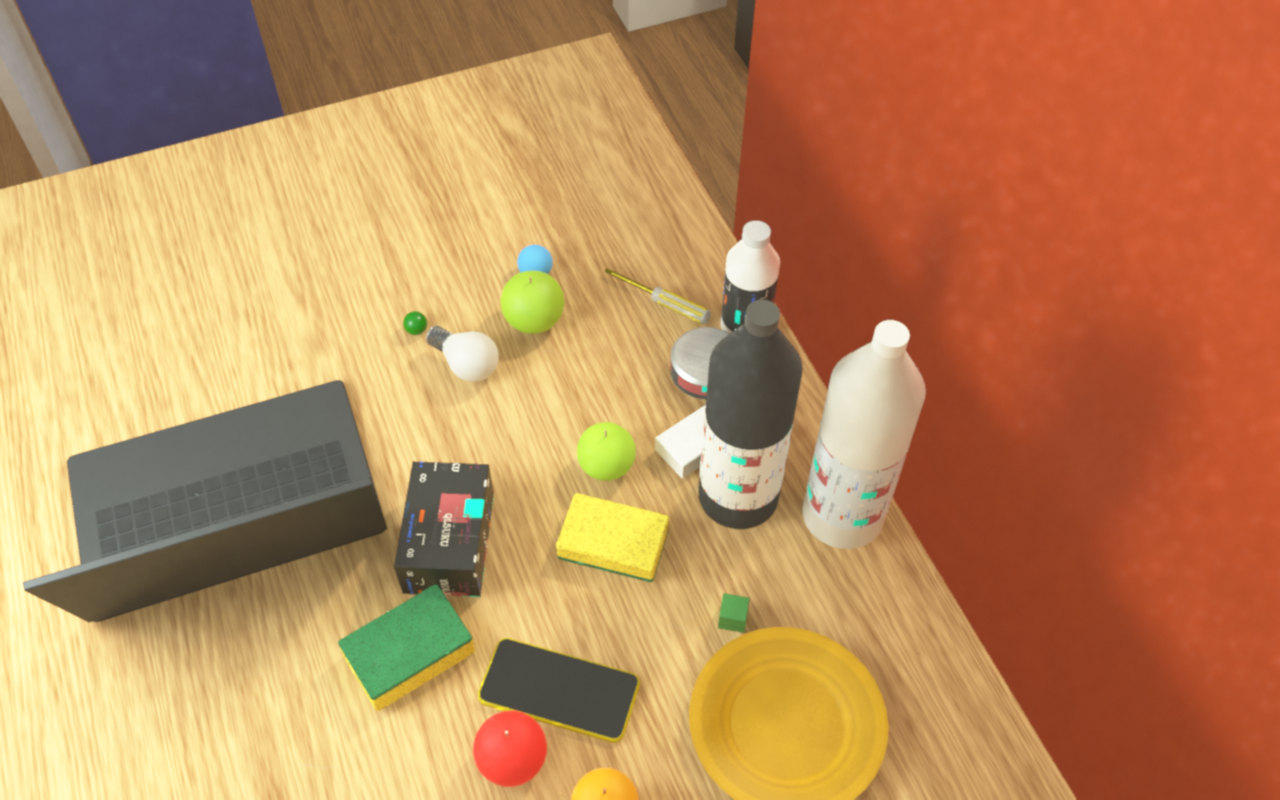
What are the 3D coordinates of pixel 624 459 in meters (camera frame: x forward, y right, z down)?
(1.347, -0.017, 0.064)

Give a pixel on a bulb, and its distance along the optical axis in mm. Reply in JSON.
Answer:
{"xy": [465, 352], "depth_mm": 1416}

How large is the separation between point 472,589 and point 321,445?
0.832 feet

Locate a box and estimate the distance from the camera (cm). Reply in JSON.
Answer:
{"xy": [445, 528], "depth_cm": 127.7}

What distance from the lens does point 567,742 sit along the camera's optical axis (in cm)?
121.2

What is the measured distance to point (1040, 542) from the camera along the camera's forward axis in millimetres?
1592

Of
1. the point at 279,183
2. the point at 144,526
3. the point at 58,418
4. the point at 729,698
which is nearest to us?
the point at 729,698

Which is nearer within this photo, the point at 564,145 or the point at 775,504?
the point at 775,504

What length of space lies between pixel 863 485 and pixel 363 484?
47.8 cm

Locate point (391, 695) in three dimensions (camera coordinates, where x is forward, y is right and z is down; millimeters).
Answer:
(1219, -240, 286)

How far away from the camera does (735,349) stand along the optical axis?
1.148 m

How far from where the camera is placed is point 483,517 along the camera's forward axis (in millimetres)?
1297

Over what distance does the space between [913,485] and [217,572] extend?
1.056 m

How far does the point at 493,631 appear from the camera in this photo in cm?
127.8

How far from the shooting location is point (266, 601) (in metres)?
1.296

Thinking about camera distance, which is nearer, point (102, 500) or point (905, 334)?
point (905, 334)

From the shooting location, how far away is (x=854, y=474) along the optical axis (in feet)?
3.997

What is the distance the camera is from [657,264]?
5.136 ft

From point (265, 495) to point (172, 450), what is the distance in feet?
0.415
